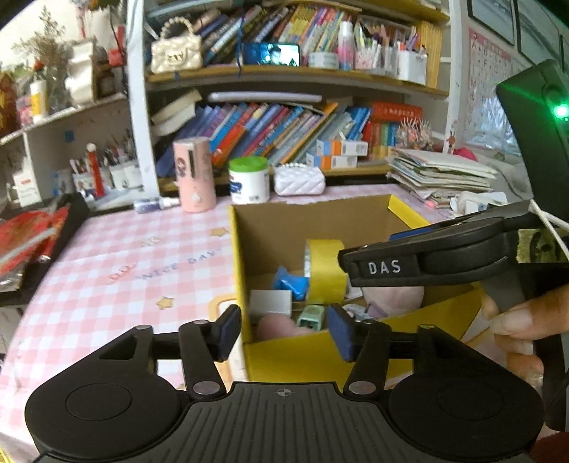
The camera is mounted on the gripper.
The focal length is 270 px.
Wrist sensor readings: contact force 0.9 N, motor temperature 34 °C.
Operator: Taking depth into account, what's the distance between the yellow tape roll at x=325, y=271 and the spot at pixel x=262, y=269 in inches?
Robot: 5 inches
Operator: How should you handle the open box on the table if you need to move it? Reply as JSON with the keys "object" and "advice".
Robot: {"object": "open box", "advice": "Support it from opposite sides and keep it level so the loose items inside don't spill."}
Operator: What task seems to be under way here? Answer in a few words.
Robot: sorting items in a box
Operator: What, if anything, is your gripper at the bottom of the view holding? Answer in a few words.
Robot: nothing, it's empty
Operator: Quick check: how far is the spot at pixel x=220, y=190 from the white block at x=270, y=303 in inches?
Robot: 19 inches
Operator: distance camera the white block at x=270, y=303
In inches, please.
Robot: 13 inches
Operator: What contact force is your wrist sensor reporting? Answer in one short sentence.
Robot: The contact force is 0.9 N.
